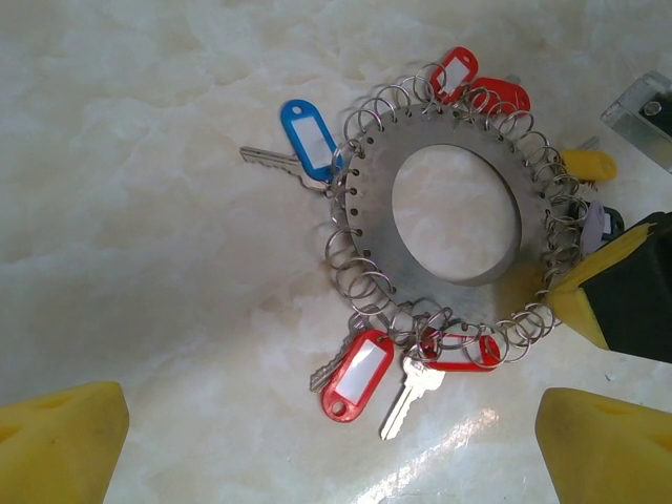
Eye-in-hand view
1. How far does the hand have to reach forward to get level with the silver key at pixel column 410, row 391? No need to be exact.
9 cm
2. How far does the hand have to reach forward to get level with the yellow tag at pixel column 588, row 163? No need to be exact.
20 cm
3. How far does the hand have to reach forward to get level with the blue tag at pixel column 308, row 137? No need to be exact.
16 cm
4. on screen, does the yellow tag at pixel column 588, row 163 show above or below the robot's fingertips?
above
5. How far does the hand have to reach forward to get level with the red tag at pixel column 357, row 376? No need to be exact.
9 cm
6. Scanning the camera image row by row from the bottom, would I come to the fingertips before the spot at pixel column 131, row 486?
no
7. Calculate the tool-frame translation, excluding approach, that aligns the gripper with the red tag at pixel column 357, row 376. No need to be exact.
right 1 cm and down 7 cm
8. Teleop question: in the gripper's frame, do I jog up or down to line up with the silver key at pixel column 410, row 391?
down
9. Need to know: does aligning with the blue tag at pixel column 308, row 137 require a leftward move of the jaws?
yes
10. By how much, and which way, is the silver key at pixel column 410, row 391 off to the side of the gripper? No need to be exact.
right 4 cm
